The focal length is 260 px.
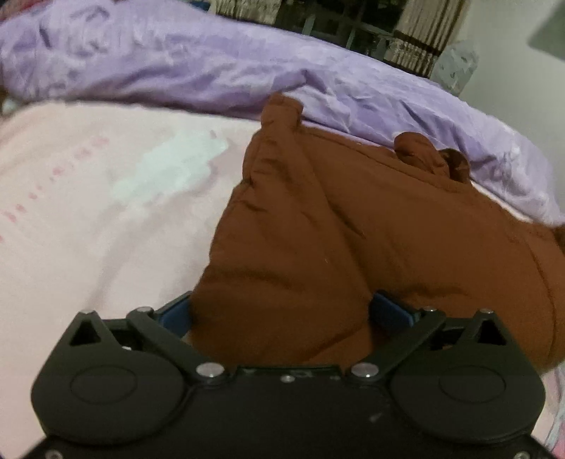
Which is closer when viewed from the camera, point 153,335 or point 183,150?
point 153,335

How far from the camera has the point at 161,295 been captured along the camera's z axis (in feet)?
0.490

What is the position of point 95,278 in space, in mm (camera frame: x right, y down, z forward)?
(-131, 31, 141)

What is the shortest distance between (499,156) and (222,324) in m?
0.580

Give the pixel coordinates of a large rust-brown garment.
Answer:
(353,226)

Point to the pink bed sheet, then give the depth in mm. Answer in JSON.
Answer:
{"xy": [88, 230], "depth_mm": 162}

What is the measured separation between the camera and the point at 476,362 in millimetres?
52

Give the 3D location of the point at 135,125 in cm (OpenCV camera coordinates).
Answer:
(-19.3, -13.2, 27.0)

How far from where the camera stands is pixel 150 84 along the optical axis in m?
0.298

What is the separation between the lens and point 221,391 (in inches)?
2.04

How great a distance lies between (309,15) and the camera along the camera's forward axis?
7.790 feet

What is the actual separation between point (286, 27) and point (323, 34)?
1.529 ft

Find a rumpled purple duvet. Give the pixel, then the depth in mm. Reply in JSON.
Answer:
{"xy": [212, 67], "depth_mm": 333}

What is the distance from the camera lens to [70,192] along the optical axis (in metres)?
0.179

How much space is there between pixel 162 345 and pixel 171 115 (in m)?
0.322

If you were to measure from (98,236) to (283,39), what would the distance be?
60.9 cm

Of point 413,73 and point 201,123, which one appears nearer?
point 201,123

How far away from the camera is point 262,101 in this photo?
0.344m

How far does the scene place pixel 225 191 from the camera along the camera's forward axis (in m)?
0.231

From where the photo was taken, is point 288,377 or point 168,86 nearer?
point 288,377
